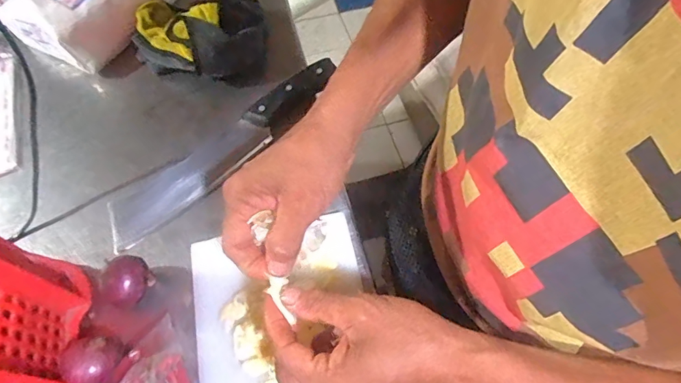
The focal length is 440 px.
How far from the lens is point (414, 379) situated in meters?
0.259

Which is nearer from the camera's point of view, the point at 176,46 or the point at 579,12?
the point at 579,12

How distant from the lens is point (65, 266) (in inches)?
15.52

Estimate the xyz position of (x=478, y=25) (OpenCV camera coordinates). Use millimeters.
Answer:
(94, -112, 295)

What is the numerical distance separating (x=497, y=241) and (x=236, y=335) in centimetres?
22.2

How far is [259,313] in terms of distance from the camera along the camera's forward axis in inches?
14.43

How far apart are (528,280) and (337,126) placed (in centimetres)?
16.2

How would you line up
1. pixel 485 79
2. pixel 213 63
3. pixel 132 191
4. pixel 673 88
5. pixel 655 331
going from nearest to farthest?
pixel 673 88
pixel 655 331
pixel 485 79
pixel 132 191
pixel 213 63

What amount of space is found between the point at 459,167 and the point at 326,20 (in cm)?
155.4

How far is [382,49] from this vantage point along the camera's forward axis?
1.052 ft

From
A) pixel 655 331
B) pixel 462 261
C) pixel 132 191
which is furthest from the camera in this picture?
pixel 132 191

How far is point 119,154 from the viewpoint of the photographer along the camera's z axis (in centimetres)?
49.5

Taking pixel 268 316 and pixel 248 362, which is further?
pixel 248 362

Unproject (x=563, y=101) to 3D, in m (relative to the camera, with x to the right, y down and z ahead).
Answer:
(0.116, -0.047, 0.226)

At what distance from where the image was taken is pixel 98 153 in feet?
1.640

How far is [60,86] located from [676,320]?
659 mm

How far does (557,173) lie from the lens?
245mm

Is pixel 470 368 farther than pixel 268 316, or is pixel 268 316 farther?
pixel 268 316

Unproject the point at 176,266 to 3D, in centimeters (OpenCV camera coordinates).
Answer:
(-16.0, 7.3, 42.6)

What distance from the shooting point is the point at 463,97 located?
0.321 metres

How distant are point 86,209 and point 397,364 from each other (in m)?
0.376

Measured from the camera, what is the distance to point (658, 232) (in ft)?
0.669

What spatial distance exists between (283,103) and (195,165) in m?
0.117
